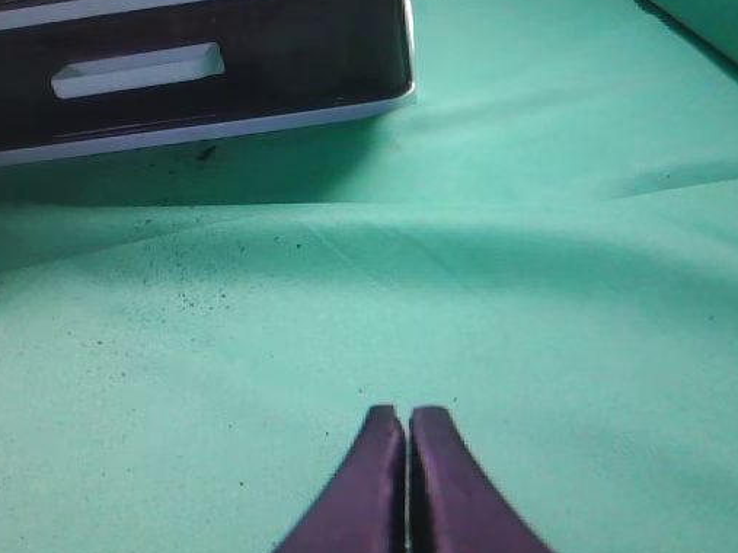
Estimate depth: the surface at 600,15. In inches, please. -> 21.2 in, roughly.
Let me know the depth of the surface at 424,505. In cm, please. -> Close to 9.2 cm.
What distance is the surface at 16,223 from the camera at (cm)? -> Its depth is about 42.4 cm.
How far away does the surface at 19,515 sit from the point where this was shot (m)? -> Maybe 0.286 m.
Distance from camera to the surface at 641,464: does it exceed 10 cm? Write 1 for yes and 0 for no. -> 1
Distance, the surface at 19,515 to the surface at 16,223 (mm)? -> approx 197 mm
